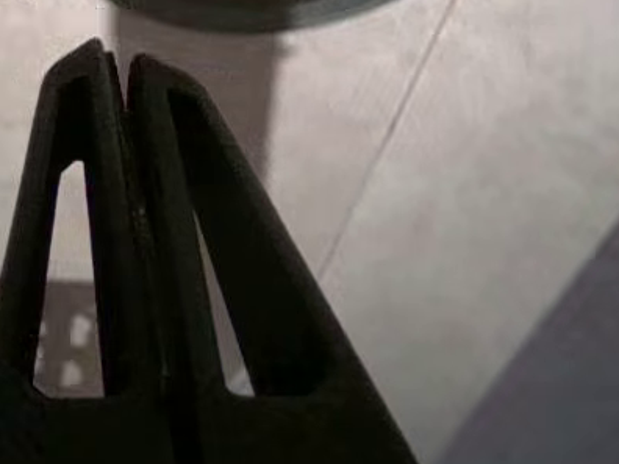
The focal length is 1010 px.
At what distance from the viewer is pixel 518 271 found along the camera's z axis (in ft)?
2.33

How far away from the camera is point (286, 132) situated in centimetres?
58.1

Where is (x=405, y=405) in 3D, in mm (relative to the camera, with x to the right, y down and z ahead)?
(65, 127, 808)

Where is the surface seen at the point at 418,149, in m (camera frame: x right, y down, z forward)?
(0.058, -0.049, 0.608)

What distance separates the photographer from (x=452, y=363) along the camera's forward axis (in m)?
0.78

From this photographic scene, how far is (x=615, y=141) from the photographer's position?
631mm

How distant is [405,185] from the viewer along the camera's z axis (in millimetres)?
630

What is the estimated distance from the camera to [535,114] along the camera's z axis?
1.982 feet

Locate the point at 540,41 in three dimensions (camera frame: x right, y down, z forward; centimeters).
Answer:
(11.5, -10.1, 56.3)

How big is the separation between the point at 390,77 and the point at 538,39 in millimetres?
76

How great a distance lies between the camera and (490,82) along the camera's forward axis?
0.58 meters

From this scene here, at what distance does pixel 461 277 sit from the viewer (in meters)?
0.71

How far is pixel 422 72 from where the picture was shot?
563 mm
